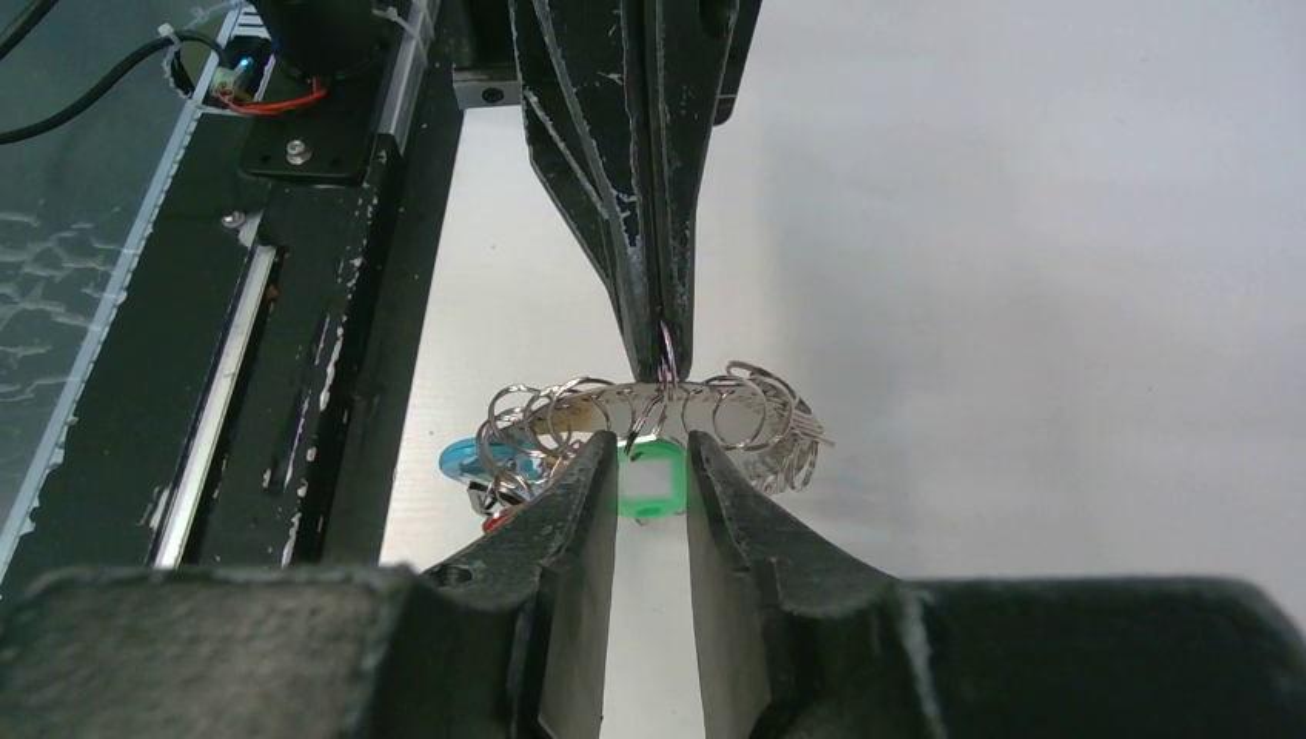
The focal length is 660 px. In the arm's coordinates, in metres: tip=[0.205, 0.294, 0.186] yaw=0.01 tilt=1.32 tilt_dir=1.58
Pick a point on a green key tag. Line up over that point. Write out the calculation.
Green key tag: at (659, 461)
Spot straight below the gripper: (648, 469)
Error right in the picture ≈ 0.003 m
Error up in the picture ≈ 0.003 m
Picture right, in the arm's axes = (cos(yaw), sin(yaw)) = (cos(0.01), sin(0.01)) = (1.000, 0.010)
Picture up, in the arm's axes = (-sin(yaw), cos(yaw)) = (-0.010, 1.000)
Move = error right × picture right + error up × picture up = 0.003 × (1.000, 0.010) + 0.003 × (-0.010, 1.000) = (0.003, 0.003) m
New position = tip + move = (0.205, 0.294) + (0.003, 0.003) = (0.208, 0.297) m
Length of the move = √(0.003² + 0.003²) = 0.004 m
Lined up before moving (within 0.02 m)? 0.004 < 0.02, so yes
